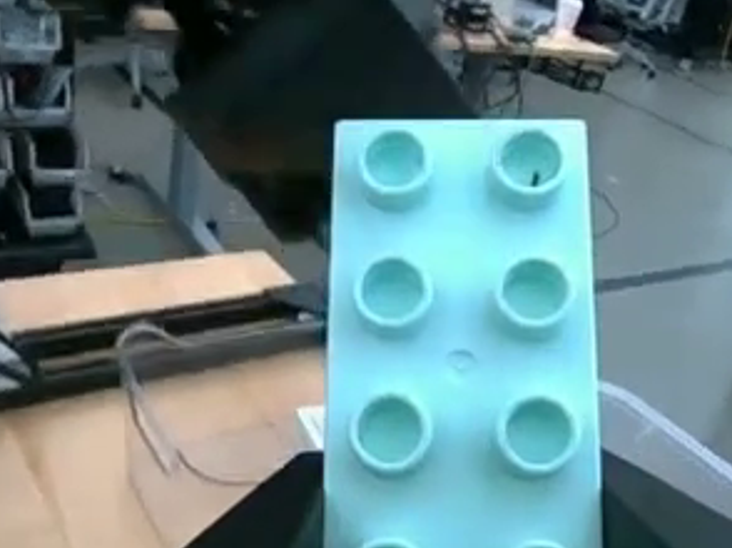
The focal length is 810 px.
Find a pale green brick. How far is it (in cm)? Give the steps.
Position in the image: (466, 377)
Edges: (327, 389), (598, 389)
Apparent size = 598 − 327 = 271 px
Actual size ≈ 3.2 cm
Distance = focal length × actual size / apparent size = 810 × 3.2 / 271 = 9.6 cm
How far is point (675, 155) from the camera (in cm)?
470.7
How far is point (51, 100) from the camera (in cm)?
209.1
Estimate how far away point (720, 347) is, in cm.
284.9
